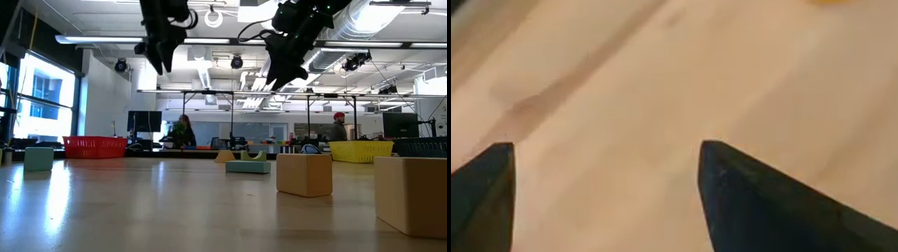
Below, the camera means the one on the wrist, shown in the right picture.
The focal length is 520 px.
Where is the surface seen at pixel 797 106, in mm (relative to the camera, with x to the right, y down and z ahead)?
(78, -13, 361)

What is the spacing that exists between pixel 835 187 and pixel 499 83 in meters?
0.233

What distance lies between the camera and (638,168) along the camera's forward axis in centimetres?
34.9

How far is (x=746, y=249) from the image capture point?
9.1 centimetres

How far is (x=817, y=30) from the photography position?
357 millimetres

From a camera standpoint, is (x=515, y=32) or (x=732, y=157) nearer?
(x=732, y=157)

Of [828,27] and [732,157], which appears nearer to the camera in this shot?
[732,157]

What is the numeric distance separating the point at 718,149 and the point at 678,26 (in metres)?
0.243

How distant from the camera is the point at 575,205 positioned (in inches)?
13.59

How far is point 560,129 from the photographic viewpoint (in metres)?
0.337

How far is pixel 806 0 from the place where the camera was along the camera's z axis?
35.3 cm

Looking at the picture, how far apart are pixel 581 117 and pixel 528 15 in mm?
77

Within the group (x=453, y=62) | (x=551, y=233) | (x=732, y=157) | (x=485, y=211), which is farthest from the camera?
(x=551, y=233)

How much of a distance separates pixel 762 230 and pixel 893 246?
0.063ft

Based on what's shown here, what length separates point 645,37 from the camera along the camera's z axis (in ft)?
1.108

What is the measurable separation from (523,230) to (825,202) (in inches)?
11.48

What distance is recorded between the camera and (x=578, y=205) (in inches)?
13.61

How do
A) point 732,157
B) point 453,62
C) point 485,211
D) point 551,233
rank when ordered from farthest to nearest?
point 551,233 > point 453,62 > point 732,157 > point 485,211

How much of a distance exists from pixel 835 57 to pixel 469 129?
0.246 meters

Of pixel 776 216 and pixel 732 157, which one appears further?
pixel 732 157

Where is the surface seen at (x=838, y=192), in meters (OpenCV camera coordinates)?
(0.105, 0.043, 0.373)

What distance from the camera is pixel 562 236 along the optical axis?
347mm

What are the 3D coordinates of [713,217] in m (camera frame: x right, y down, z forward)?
(0.007, 0.017, 0.103)
